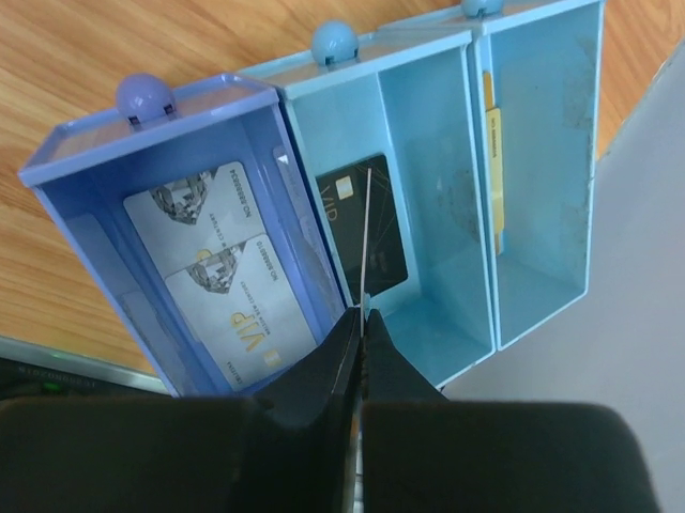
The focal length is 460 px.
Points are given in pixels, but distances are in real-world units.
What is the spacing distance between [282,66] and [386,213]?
3.91 inches

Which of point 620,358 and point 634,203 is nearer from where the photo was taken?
point 620,358

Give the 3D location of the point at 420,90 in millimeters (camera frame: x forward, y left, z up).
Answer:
(207, -36, 76)

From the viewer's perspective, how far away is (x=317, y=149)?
23.7cm

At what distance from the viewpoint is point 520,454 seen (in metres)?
0.030

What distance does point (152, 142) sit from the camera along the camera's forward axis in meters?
0.136

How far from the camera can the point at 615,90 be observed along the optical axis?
12.29 inches

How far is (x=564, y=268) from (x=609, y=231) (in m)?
0.116

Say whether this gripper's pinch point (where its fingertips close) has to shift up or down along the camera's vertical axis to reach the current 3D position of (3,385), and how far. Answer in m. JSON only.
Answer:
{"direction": "down", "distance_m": 0.037}

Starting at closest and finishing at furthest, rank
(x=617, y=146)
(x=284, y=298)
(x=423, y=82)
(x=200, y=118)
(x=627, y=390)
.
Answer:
(x=200, y=118)
(x=423, y=82)
(x=284, y=298)
(x=627, y=390)
(x=617, y=146)

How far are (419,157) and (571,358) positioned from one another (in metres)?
0.219

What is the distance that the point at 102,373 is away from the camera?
0.794ft

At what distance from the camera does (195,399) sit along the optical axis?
34 millimetres

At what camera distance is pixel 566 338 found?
35.0cm

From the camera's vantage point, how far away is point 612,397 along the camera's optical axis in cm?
31.0

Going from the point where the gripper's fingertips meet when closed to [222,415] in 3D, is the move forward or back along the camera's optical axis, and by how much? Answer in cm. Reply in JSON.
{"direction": "back", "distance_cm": 11.6}

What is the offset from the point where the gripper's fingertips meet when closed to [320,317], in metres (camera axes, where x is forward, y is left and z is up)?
(0.124, 0.019, -0.017)

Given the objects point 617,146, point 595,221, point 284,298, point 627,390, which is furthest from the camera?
point 595,221

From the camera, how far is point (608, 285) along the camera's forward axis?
34.0 centimetres

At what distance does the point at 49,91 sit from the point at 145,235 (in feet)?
0.221

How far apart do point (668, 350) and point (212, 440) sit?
352 millimetres

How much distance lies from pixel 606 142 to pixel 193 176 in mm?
294

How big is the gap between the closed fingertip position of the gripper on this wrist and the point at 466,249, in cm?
10.2

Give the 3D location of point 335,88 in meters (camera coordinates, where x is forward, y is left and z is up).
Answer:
(0.224, 0.003, 0.082)

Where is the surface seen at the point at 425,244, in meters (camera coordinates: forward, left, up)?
(0.271, -0.050, 0.007)

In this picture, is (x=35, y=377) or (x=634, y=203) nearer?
(x=35, y=377)
